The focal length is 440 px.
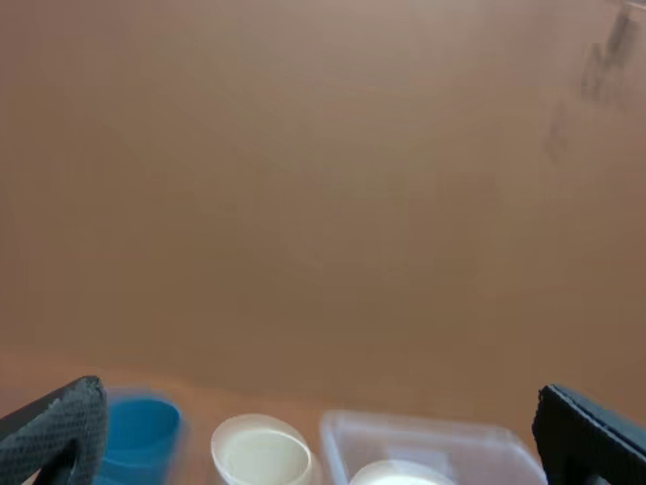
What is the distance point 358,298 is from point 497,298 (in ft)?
0.794

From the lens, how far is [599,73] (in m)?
0.661

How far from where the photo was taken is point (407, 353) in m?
0.769

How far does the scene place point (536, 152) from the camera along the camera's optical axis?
0.687 m

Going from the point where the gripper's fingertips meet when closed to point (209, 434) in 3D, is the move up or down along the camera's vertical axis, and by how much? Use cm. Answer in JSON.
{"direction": "down", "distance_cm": 24.4}

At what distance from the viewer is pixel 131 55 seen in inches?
23.75

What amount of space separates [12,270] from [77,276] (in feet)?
0.314

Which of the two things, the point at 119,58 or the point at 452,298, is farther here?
the point at 452,298

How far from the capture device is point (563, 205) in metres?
0.714

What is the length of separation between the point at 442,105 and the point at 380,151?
114 millimetres

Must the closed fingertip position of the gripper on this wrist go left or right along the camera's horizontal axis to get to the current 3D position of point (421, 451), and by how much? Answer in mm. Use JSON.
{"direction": "right", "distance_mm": 126}

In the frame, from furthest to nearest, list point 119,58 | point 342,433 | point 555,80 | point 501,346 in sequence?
point 501,346 > point 555,80 > point 119,58 > point 342,433

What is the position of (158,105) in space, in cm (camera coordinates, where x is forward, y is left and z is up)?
(62.3, 23.5, 19.5)

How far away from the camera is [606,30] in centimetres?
64.4

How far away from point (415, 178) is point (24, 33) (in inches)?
22.92

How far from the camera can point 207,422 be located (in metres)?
0.654

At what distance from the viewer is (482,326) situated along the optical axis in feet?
2.506

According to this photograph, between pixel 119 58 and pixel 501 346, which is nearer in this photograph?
pixel 119 58

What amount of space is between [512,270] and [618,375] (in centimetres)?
32.0

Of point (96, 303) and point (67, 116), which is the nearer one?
point (67, 116)

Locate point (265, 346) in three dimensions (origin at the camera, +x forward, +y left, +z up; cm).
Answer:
(74.1, 9.7, -17.7)

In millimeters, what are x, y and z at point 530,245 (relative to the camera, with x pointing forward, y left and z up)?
(728, -349, -6)

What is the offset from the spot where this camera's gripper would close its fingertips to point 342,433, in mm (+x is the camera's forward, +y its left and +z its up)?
(424, -24, -193)

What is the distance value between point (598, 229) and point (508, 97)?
27.9 cm

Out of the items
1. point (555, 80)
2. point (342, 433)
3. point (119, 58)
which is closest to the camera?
point (342, 433)

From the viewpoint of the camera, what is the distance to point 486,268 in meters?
0.734

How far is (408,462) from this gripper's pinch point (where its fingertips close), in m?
0.523
